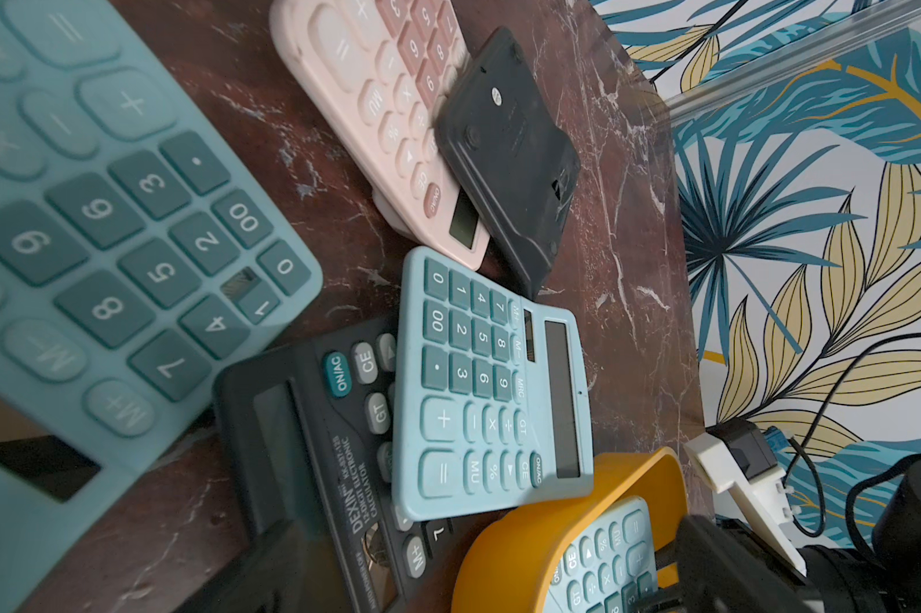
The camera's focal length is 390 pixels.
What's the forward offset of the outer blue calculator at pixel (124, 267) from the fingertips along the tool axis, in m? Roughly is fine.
0.05 m
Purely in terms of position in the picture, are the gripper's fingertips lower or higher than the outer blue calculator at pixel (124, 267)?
lower
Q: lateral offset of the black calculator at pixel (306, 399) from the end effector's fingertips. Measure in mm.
69 mm left
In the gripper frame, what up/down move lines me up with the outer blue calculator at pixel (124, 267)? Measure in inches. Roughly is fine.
2 in up
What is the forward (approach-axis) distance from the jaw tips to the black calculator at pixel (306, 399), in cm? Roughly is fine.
5 cm
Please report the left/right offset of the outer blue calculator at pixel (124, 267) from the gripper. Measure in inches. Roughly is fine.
4 in left
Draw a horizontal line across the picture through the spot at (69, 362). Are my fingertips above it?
no
